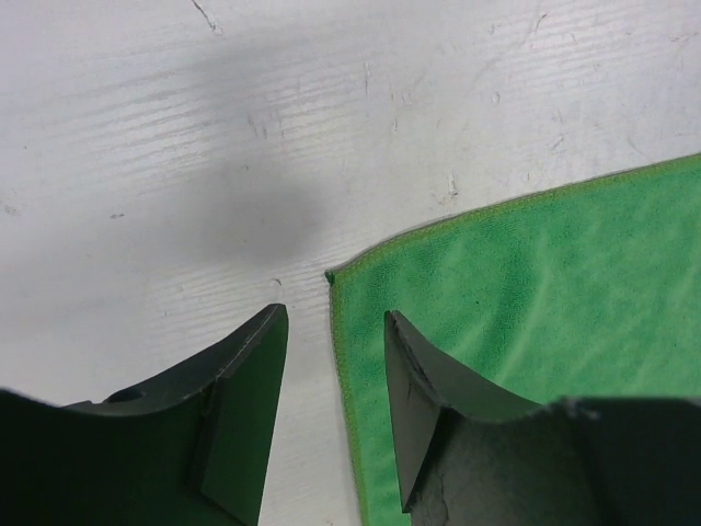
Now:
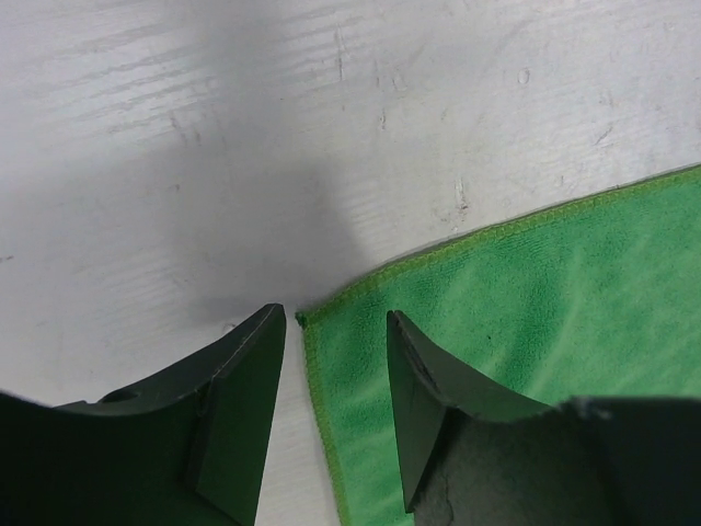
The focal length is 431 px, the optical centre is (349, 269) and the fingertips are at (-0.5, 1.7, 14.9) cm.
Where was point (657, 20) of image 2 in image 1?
[588, 62]
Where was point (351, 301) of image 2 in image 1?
[369, 264]
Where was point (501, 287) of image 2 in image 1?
[485, 259]
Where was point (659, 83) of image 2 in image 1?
[595, 107]
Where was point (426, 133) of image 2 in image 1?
[426, 136]
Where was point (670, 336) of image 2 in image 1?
[626, 313]
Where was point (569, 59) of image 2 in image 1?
[527, 87]
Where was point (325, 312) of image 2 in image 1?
[349, 272]
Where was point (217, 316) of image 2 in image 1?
[267, 271]
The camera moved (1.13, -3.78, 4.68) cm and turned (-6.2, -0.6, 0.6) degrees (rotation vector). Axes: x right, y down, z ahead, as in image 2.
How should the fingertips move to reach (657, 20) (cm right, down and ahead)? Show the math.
In image 1: (588, 62)
Lens distortion: small
Without the rotation = (588, 62) rotated by (6.2, 0.6, -0.6) degrees = (606, -3)
Parallax in x = 606 - 657 = -51 px
Pixels from centre = 606 - 349 = 257 px
Depth = (focal length * move right - pixels from centre * move ahead) / parallax = (431 * 1.13 - 257 * 4.68) / (-51) = (487.03 - 1202.76) / (-51) = -715.73 / (-51) = 14.0 cm
Right of the camera: about 10.2 cm
Down from the camera: about -8.2 cm
From the fingertips = (right, down, depth) - fingertips = (10.2, -8.2, 14.0) - (-0.5, 1.7, 14.9) = (10.7, -9.9, -0.9) cm
Would the fingertips close on that exact spot? no
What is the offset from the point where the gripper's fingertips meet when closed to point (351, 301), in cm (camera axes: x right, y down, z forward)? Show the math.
In image 1: (369, 264)
Lens distortion: small
Without the rotation = (369, 264) rotated by (6.2, 0.6, -0.6) degrees = (373, 217)
Parallax in y = 217 - 301 = -84 px
Pixels from centre = 217 - 269 = -52 px
Depth = (focal length * move down - pixels from centre * move ahead) / parallax = (431 * (-3.78) - (-52) * 4.68) / (-84) = (-1629.18 - (-243.36)) / (-84) = -1385.82 / (-84) = 16.5 cm
Right of the camera = (x - centre x) * depth / focal length = (351 - 349) * 16.5 / 431 = 0.1 cm
Down from the camera = (y - centre y) * depth / focal length = (301 - 269) * 16.5 / 431 = 1.2 cm
From the fingertips = (right, down, depth) - fingertips = (0.1, 1.2, 16.5) - (-0.5, 1.7, 14.9) = (0.6, -0.5, 1.6) cm
Would the fingertips close on that exact spot? maybe
